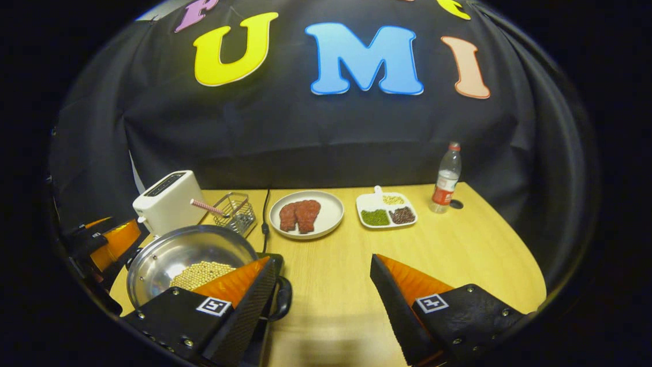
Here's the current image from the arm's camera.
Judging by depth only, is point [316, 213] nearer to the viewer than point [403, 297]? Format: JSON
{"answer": false}

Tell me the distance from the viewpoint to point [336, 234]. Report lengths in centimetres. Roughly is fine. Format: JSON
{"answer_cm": 44}

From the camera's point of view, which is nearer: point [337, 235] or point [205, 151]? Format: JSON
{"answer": "point [337, 235]"}

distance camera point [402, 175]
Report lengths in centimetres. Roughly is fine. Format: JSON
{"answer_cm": 60}

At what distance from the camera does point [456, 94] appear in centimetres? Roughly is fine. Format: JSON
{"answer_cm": 44}

